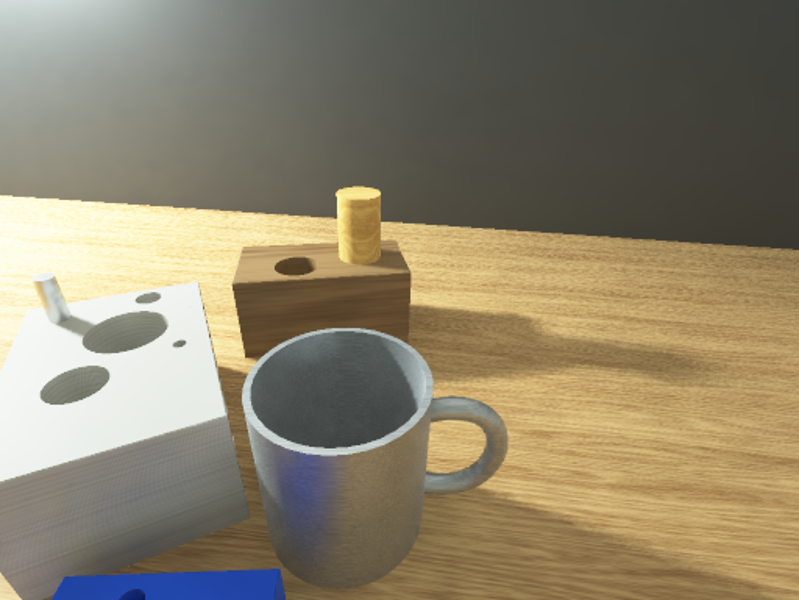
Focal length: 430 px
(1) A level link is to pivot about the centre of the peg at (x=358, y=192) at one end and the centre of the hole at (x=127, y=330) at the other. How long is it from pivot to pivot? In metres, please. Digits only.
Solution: 0.165
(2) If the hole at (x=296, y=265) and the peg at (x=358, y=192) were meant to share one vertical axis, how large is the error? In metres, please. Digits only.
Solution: 0.050
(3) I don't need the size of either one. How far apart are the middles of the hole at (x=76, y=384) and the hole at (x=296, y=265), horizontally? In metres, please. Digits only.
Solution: 0.156
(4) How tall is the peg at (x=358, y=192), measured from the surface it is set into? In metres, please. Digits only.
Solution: 0.050
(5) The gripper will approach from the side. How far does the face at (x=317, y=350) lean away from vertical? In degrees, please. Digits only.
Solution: 0
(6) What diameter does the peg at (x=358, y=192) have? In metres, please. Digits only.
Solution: 0.032
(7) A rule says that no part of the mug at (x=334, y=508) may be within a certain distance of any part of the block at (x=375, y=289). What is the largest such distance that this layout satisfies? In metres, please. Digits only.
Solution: 0.097
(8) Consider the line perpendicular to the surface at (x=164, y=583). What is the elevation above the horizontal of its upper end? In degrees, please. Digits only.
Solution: 90
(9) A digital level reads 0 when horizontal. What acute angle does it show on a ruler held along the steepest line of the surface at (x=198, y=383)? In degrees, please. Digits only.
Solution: 0
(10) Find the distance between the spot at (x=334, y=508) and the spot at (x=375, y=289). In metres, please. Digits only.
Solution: 0.178
